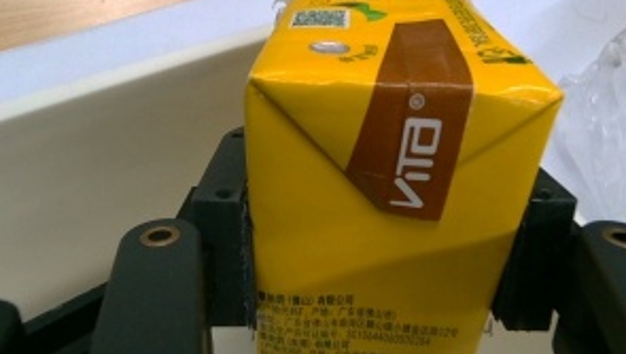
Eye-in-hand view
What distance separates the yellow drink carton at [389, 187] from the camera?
69 millimeters
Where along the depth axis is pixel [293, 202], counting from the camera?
72 millimeters
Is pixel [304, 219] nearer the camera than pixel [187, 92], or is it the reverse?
Pixel [304, 219]
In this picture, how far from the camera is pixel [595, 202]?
206 millimeters
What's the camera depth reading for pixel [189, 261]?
67 millimeters
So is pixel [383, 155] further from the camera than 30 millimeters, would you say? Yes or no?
Yes
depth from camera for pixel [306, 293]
82 millimeters
